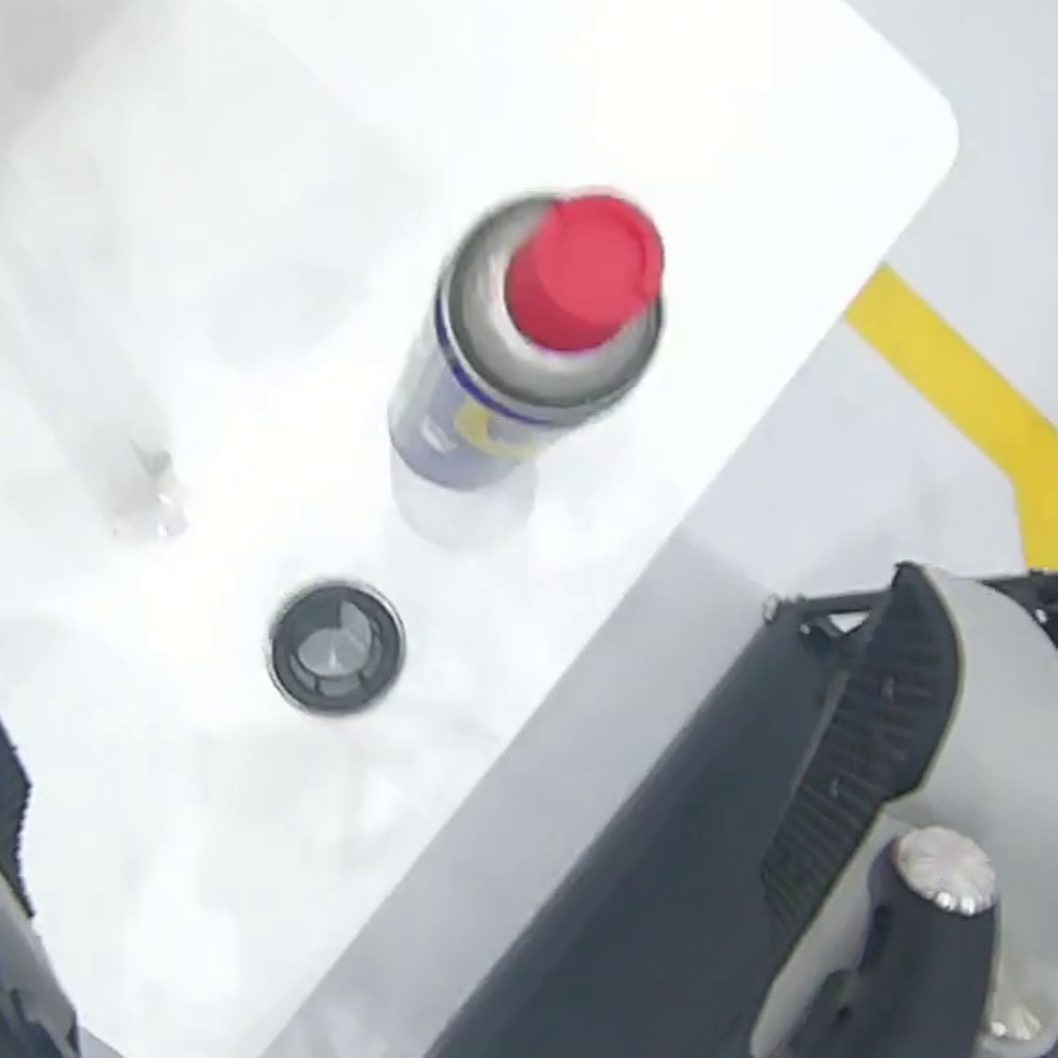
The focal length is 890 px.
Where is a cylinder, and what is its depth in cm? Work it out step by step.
Pixel: (334, 649)
Endpoints: (269, 649), (403, 649)
Span in pixels = 403 - 269 = 134 px
Actual span ≈ 5.5 cm
Depth = focal length · actual span / span in pixels = 890 · 5.5 / 134 = 36.5 cm
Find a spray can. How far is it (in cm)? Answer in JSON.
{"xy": [530, 345], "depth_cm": 23.5}
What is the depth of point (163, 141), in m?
0.385
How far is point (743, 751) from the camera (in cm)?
100.1
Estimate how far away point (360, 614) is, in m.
0.377
